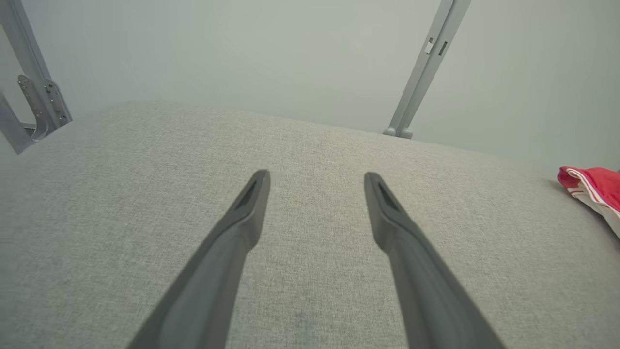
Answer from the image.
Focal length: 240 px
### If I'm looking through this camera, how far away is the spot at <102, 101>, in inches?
23.3 in

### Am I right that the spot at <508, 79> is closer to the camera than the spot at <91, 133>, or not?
no

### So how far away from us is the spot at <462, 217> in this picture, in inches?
10.7 in

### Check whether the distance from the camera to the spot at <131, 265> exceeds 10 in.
no

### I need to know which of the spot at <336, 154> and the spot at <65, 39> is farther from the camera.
the spot at <65, 39>

